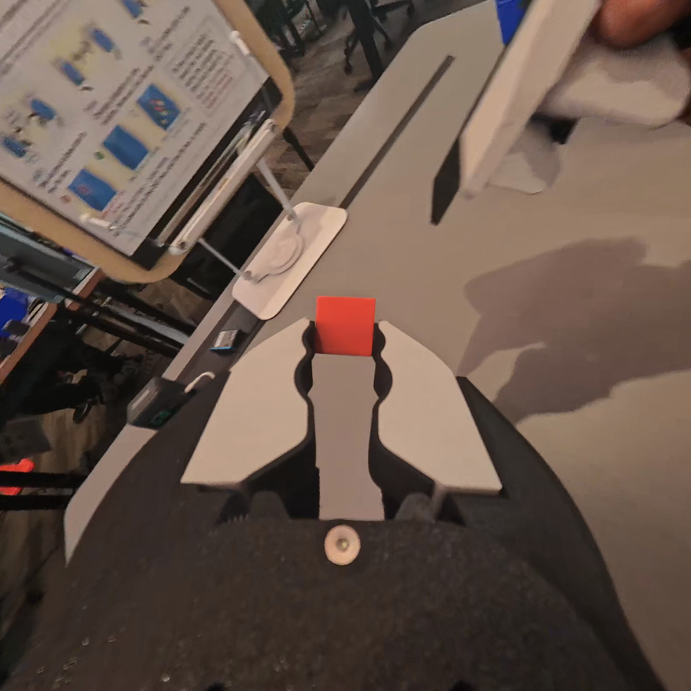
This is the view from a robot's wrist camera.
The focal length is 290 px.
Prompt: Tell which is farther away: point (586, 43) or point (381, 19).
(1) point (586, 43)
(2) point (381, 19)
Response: 2

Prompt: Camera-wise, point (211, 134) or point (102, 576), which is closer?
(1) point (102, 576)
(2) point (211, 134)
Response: 1

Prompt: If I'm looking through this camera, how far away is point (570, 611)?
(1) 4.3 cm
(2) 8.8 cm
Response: 1

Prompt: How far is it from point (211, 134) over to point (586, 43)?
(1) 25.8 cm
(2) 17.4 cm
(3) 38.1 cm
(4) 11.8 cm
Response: 3

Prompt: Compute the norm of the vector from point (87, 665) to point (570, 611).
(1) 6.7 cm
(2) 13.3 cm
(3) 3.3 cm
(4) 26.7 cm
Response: 1

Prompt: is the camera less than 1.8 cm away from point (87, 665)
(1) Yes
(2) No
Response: 2

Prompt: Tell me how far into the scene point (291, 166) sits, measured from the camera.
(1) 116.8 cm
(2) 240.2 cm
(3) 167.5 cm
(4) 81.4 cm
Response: 2

